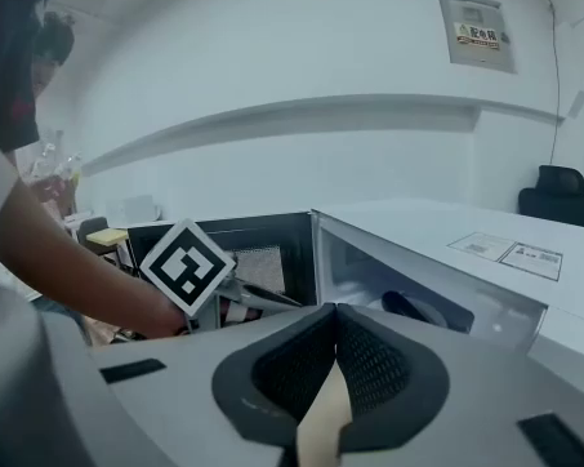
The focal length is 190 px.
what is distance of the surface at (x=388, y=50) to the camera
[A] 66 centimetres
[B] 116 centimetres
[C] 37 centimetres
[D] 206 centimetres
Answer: A
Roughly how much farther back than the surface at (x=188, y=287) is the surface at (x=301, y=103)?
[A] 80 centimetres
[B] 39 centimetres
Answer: A
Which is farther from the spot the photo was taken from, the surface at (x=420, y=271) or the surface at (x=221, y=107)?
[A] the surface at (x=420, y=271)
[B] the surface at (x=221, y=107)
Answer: B
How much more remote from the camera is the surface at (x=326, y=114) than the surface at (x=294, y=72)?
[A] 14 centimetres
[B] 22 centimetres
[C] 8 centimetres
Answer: A
